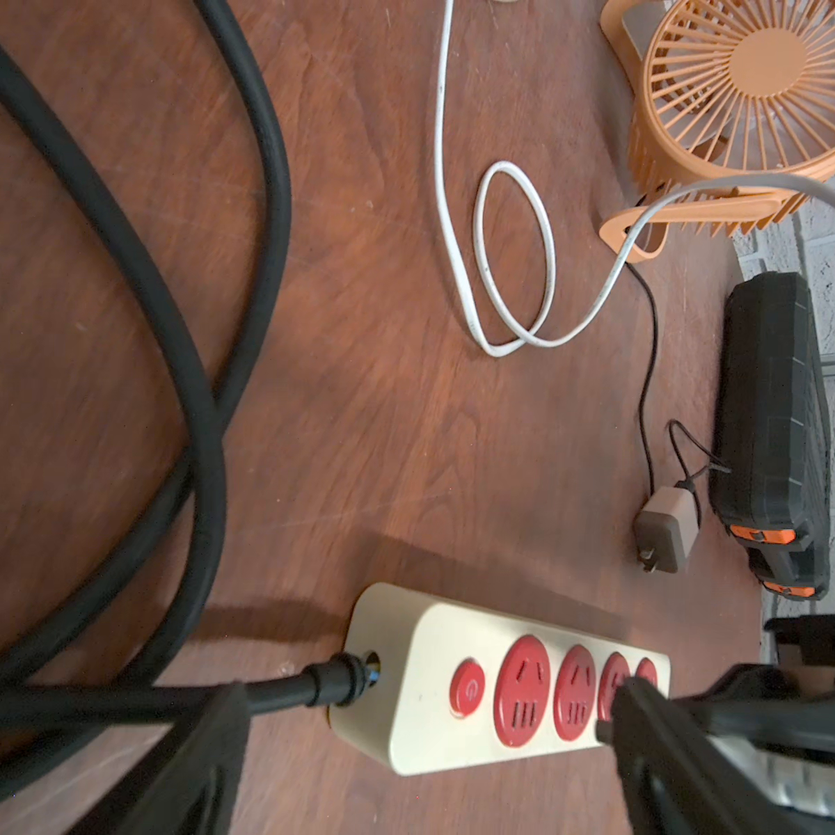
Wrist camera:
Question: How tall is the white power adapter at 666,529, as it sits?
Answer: It stands 2.9 centimetres high.

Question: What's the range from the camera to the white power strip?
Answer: 14.2 centimetres, roughly.

